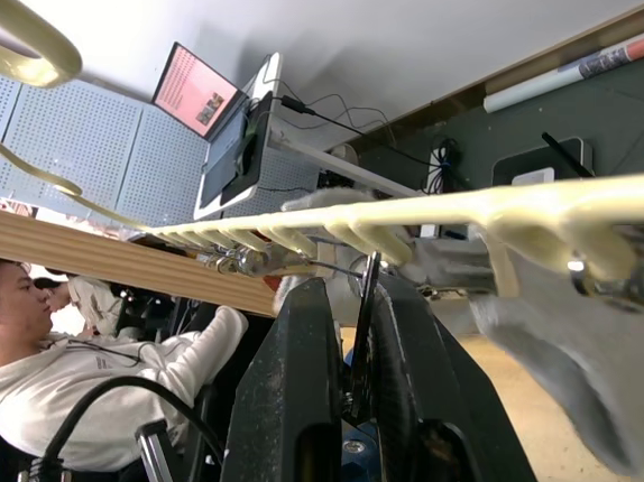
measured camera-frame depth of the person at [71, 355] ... 37.7 in.
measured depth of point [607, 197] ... 2.3 in.
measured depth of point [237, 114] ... 49.4 in.
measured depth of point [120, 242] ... 18.7 in.
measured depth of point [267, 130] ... 41.5 in.
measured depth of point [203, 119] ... 54.5 in.
